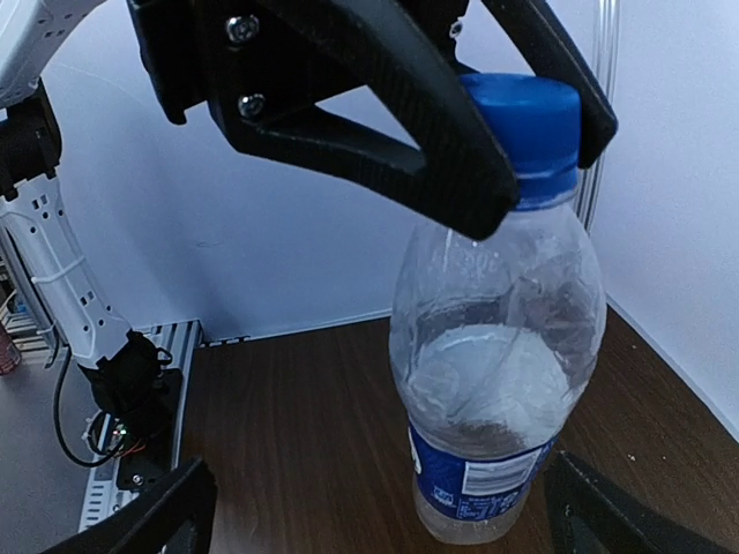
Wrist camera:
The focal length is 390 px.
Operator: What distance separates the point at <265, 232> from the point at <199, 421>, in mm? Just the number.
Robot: 286
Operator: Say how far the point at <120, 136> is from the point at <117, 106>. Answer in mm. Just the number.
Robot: 43
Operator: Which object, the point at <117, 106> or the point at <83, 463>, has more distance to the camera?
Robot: point at <117, 106>
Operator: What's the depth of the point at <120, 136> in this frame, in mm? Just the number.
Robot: 434
